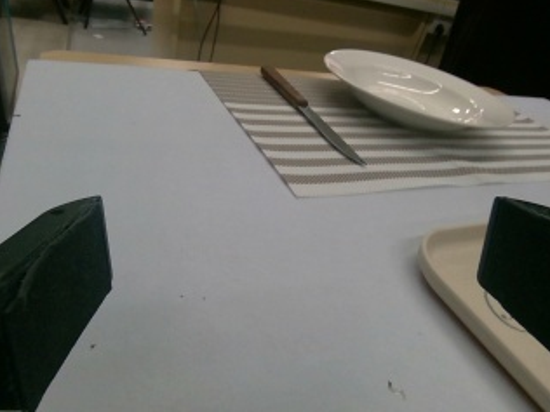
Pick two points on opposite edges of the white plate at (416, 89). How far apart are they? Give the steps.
Real size ≈ 19.6 cm
Opposite edges: (326, 67), (511, 124)
Apparent size = √((511 - 326)² + (124 - 67)²) = 194 px
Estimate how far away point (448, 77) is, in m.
0.489
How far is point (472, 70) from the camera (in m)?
1.332
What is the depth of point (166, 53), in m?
1.597
